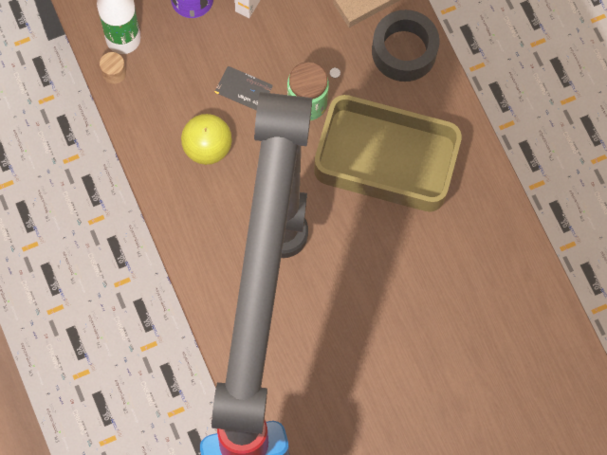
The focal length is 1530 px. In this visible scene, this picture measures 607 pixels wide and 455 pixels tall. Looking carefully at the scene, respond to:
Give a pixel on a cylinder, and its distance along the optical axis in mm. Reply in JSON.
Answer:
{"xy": [113, 67], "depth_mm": 2577}

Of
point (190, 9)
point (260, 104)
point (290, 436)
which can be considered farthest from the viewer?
point (190, 9)

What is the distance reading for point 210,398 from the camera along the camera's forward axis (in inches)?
125.61

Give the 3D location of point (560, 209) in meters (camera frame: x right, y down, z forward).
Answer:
(0.556, -0.038, 3.328)

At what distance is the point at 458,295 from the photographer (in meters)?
2.51

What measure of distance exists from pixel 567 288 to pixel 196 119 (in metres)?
0.67

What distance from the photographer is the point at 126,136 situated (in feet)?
8.48

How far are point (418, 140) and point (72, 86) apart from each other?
1.08 metres

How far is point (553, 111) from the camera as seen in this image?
133.70 inches

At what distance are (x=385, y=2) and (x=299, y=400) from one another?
0.70 metres

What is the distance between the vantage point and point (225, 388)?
2.04m

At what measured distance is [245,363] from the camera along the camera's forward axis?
6.620 ft

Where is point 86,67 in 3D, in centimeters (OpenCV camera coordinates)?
(-37.0, -27.3, 262.2)

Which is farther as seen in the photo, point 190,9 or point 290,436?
point 190,9

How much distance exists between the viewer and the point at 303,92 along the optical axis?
2.50 m

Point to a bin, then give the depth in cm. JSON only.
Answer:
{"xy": [387, 153], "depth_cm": 258.2}

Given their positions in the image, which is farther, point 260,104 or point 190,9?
point 190,9

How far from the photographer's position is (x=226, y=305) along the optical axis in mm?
2501

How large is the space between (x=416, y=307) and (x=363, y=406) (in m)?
0.19
